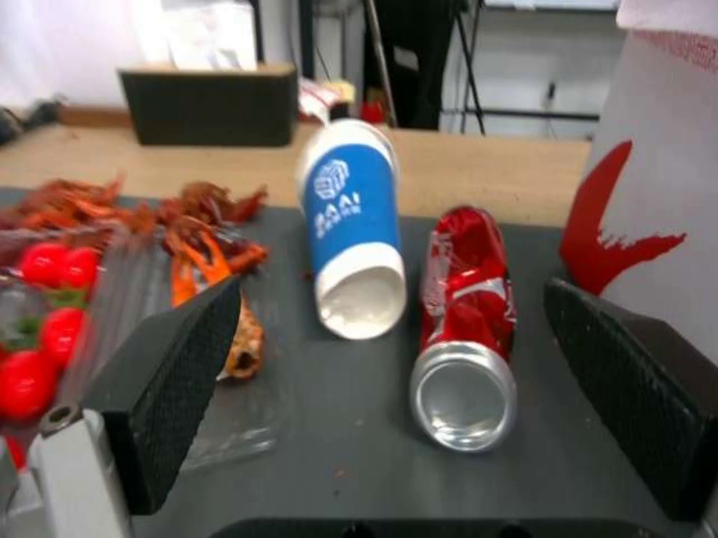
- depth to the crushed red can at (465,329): 192 mm
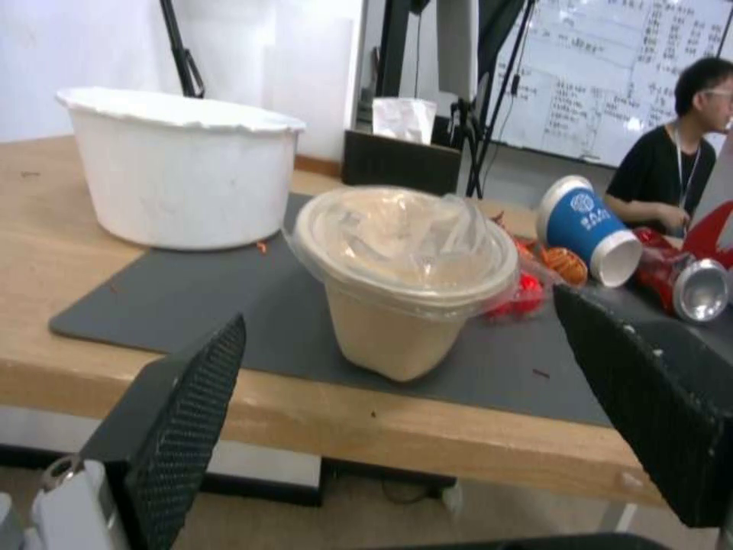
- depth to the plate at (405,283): 183 mm
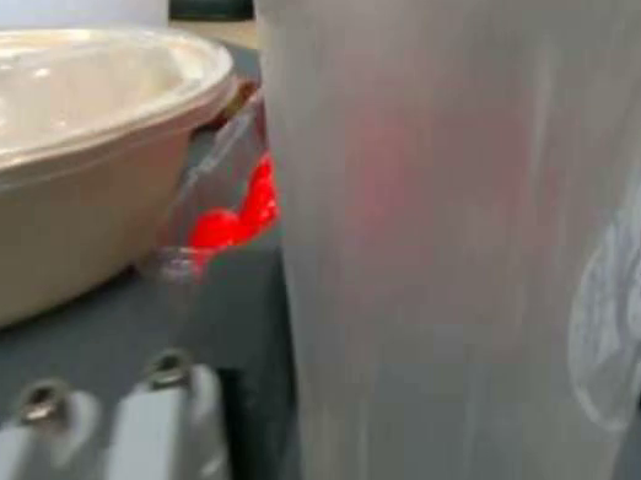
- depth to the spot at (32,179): 212 mm
